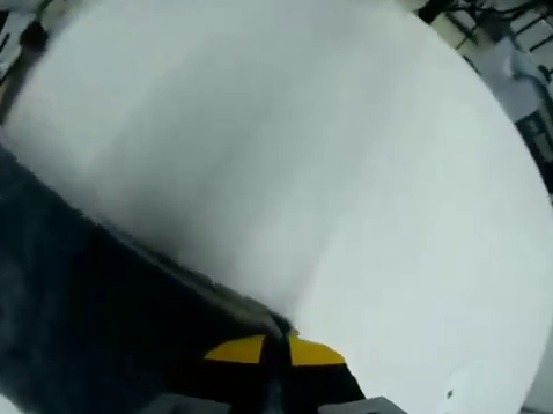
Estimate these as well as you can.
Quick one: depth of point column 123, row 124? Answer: It's roughly 0.128 metres from the lens.
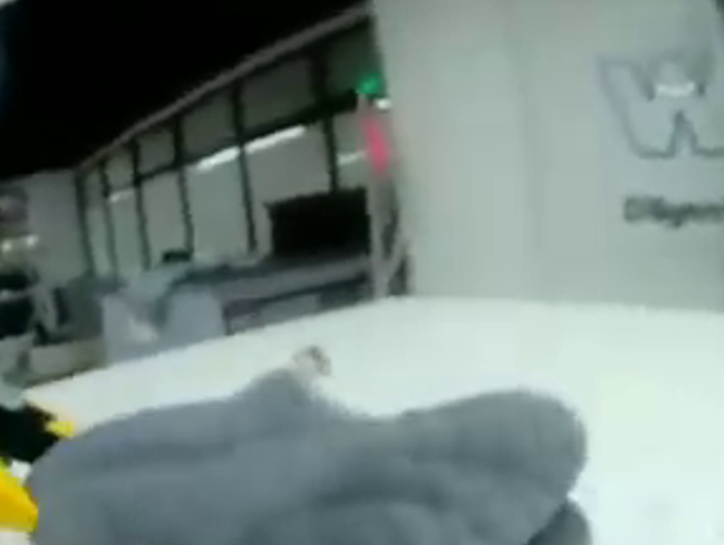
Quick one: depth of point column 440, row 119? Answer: It's roughly 2.511 metres from the lens.
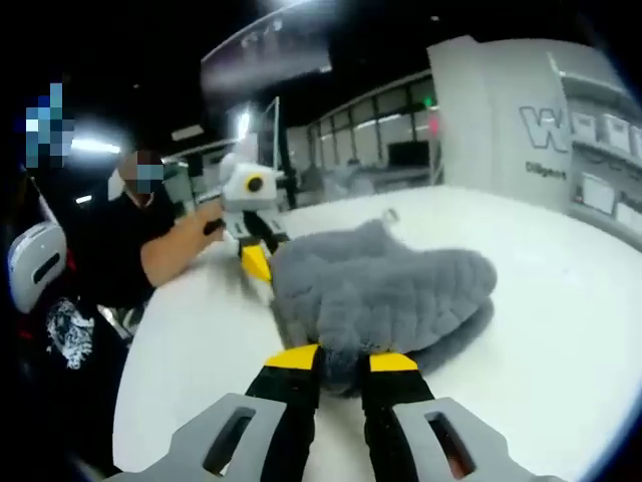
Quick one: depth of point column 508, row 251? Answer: It's roughly 0.280 metres from the lens.
